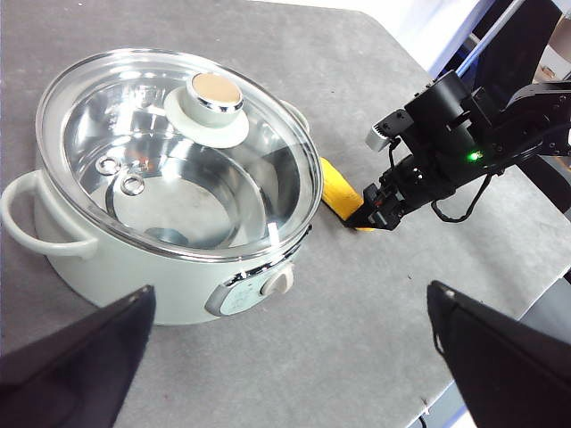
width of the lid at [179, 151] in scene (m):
0.235
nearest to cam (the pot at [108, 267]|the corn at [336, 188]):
pot
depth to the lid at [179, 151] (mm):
451
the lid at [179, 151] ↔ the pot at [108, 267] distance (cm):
18.8
